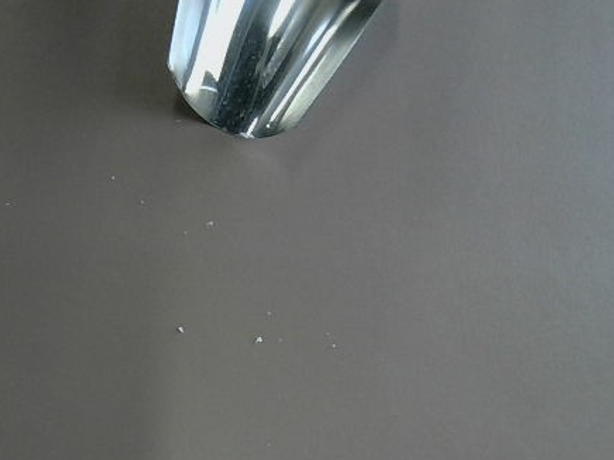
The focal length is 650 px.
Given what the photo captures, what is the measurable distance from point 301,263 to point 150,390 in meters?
0.099

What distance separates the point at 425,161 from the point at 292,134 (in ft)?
0.225

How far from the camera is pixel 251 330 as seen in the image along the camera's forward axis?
0.326 m

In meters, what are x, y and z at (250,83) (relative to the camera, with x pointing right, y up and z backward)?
(-0.027, 0.070, -0.314)

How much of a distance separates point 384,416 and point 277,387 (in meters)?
0.056

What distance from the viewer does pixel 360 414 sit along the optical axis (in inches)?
12.94

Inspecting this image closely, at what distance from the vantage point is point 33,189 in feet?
1.050

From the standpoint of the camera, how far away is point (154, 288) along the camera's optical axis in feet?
1.059

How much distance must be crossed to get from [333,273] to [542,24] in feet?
0.540

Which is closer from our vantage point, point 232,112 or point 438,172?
point 232,112

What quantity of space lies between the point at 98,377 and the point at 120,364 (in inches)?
0.51

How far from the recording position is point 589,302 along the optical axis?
1.116 ft

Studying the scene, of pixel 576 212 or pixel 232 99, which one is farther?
pixel 576 212

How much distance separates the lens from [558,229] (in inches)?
13.40

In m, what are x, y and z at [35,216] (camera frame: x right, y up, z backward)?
(-0.135, 0.007, -0.320)

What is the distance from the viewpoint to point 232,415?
1.061 ft

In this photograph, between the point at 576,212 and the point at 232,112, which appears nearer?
the point at 232,112

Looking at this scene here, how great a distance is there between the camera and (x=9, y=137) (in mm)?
320

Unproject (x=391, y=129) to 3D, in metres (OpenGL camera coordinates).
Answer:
(0.042, 0.051, -0.336)

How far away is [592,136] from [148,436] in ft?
0.890

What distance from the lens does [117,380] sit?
320 mm
